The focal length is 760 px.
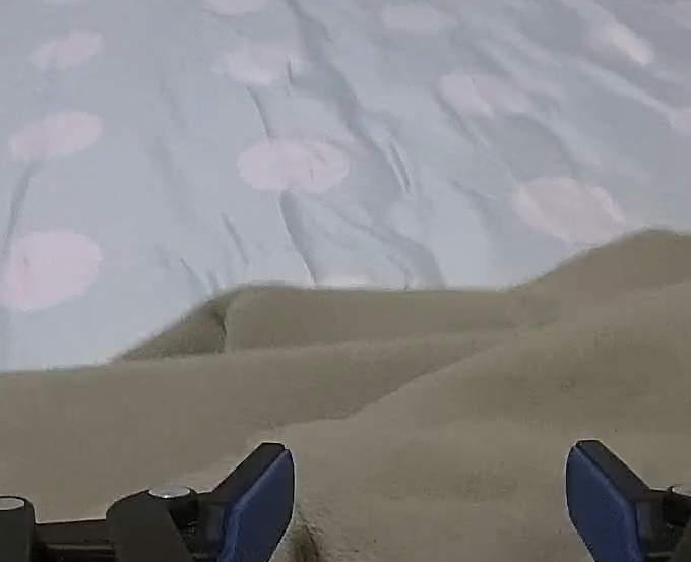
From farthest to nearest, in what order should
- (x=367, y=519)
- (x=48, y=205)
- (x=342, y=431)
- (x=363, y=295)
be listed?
(x=48, y=205)
(x=363, y=295)
(x=342, y=431)
(x=367, y=519)

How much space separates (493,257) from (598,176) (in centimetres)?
11.9

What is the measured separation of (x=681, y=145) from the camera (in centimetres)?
52.1

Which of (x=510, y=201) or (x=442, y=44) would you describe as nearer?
(x=510, y=201)

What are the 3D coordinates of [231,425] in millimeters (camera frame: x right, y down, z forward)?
(-43, 53, 273)

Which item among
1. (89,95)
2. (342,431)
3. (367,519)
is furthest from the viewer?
(89,95)

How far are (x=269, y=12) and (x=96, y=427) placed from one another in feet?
1.642

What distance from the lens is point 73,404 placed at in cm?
28.0

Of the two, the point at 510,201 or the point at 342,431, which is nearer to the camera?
the point at 342,431

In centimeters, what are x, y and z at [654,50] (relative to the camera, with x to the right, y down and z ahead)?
(28.3, -21.6, 63.7)

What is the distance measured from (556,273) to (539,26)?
0.378m

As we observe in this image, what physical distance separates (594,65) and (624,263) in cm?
30.9

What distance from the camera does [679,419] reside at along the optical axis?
251 millimetres

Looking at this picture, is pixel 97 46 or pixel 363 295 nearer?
pixel 363 295

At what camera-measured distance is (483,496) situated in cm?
22.6

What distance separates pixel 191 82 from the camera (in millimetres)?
577

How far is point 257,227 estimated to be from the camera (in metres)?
0.450

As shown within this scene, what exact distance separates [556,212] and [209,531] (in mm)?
399

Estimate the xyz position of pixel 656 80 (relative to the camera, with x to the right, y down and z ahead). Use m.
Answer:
(0.263, -0.172, 0.592)

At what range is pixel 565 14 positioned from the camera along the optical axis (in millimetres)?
684

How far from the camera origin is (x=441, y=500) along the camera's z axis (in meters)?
0.224

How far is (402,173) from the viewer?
491mm

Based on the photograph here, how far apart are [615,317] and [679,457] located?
0.064 m
